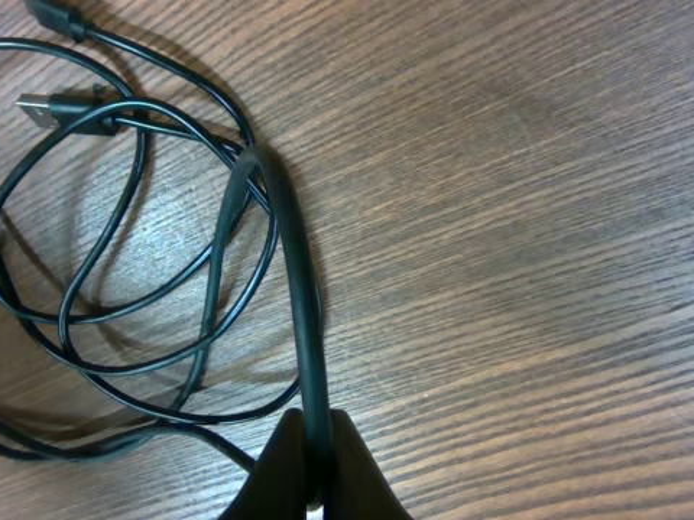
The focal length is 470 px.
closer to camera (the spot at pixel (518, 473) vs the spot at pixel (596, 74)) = the spot at pixel (596, 74)
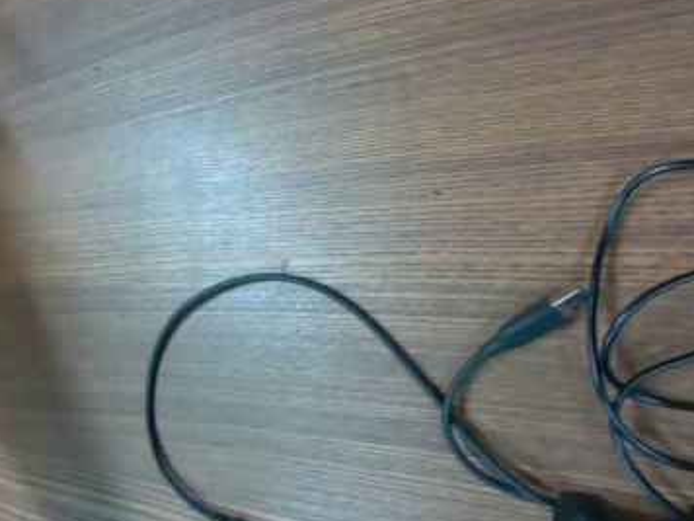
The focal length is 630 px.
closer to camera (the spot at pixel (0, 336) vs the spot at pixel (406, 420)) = the spot at pixel (406, 420)
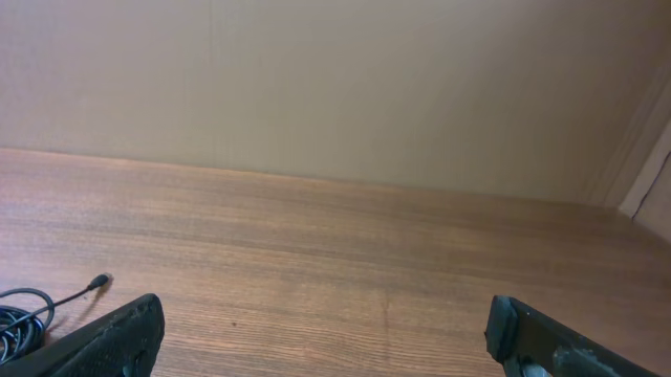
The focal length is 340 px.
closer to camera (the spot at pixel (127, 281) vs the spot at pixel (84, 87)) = the spot at pixel (127, 281)
